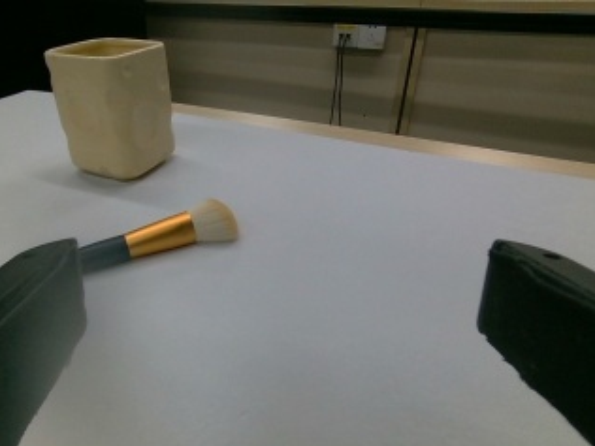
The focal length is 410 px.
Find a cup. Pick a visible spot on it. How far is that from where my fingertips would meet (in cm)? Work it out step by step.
Where the fingertips would meet: pixel (276, 248), depth: about 11.2 cm
Cup: pixel (110, 81), depth: about 31.8 cm
Ahead = object depth - fingertip depth = 31.8 - 11.2 = 20.6 cm
Right of the fingertips: about -11.3 cm
Down from the fingertips: about -11.8 cm
Straight-line distance = sqrt(ahead^2 + right^2 + down^2) = sqrt(20.6^2 + (-11.3)^2 + (-11.8)^2) = 26.3 cm
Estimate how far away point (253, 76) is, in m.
1.582
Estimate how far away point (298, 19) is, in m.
1.076
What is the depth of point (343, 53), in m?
1.408
